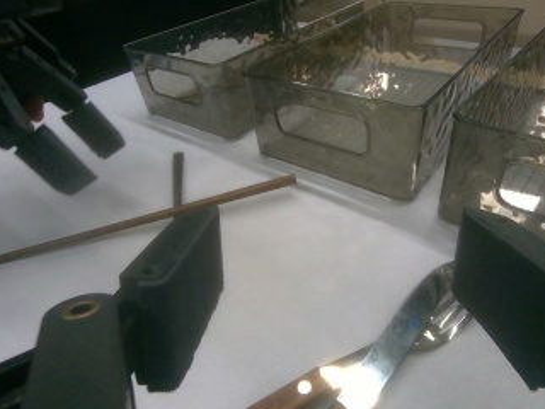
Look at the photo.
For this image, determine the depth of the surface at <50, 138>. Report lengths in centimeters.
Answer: 22.9cm
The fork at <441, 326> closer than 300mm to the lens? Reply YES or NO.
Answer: YES
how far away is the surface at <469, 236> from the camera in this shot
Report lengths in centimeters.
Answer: 9.2cm
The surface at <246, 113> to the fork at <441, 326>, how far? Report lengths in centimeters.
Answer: 26.4cm
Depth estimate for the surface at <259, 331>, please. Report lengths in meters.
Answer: 0.203m
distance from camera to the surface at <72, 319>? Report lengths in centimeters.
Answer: 6.3cm
